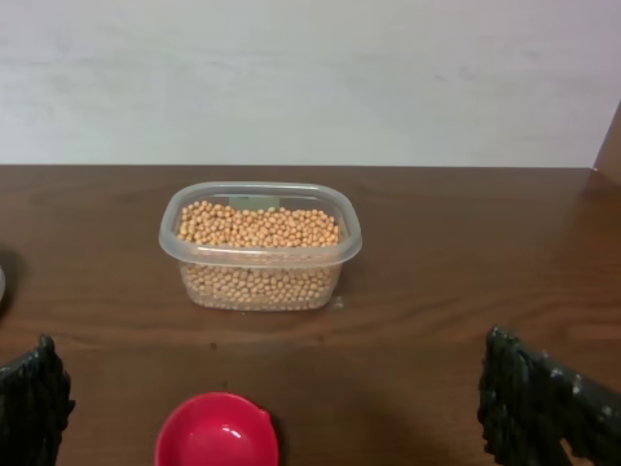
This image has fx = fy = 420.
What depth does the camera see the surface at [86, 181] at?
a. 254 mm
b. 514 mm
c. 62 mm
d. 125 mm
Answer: b.
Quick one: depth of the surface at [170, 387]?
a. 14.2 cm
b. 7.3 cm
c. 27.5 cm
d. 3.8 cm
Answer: c.
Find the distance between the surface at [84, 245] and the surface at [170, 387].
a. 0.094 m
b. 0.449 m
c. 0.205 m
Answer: c.
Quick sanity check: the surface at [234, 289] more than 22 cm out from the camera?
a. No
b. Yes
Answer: b.
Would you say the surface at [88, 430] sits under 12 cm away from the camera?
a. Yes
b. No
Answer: b.
